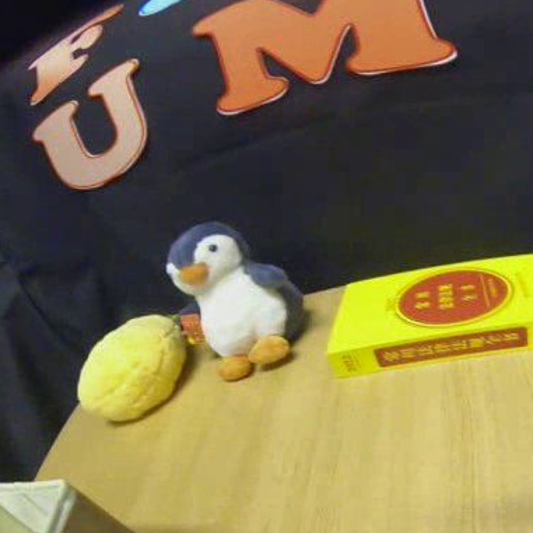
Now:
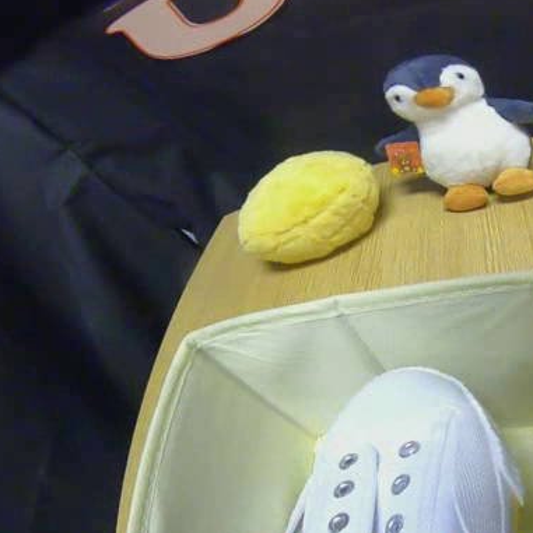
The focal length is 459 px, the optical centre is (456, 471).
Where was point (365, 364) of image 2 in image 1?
[50, 526]
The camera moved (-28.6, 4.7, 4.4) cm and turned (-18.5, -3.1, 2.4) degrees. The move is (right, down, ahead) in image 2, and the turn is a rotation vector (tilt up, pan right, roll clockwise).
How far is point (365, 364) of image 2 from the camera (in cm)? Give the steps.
Match in image 1: (50, 526)
Lens distortion: too large to triangulate
Depth ≈ 26.3 cm
